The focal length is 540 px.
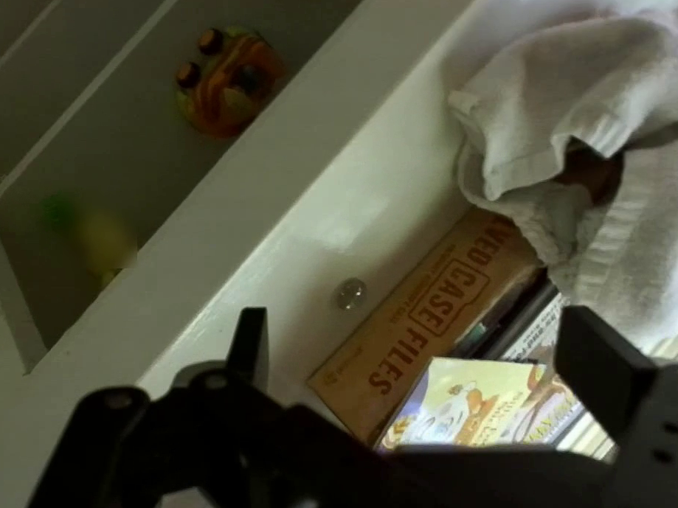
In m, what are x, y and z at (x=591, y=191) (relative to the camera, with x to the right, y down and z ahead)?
(0.149, -0.037, 0.327)

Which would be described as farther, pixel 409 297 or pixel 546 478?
pixel 409 297

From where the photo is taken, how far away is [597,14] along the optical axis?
323mm

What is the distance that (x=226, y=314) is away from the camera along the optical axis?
26.9 cm

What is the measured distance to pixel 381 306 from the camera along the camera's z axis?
34.3 cm

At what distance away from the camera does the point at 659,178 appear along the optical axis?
27.5 cm

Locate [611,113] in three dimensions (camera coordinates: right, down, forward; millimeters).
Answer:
(127, -66, 261)

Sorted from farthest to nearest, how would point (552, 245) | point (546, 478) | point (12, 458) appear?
point (552, 245), point (12, 458), point (546, 478)

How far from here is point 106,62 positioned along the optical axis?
0.802 m

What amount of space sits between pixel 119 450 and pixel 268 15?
608 mm

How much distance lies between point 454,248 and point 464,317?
4.6 centimetres

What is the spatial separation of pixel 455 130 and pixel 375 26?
7.0 centimetres

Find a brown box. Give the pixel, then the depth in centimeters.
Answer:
(422, 316), 32.9 centimeters

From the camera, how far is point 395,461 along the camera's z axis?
0.092 m

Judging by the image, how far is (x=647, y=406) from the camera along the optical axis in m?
0.101

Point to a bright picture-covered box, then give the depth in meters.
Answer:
[472, 404], 0.343 meters

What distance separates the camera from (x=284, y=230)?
26.5cm

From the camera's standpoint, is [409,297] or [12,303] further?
[12,303]

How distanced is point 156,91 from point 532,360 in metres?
0.463
